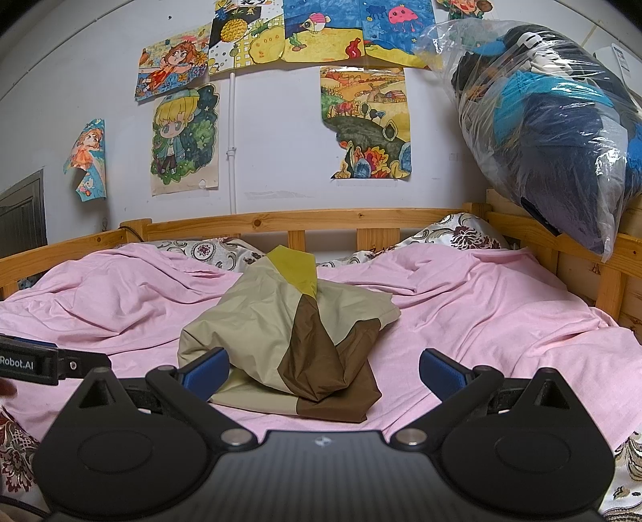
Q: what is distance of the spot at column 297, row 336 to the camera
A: About 37.1 cm.
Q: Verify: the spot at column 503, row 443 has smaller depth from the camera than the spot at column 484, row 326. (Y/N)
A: Y
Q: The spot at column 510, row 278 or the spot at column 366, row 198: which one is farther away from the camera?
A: The farther one is the spot at column 366, row 198.
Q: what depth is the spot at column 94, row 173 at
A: It's about 72.0 cm away.
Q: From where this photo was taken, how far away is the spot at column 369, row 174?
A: It's 82.3 cm away.
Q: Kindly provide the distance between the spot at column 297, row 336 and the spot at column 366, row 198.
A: Somewhere around 58.4 cm.
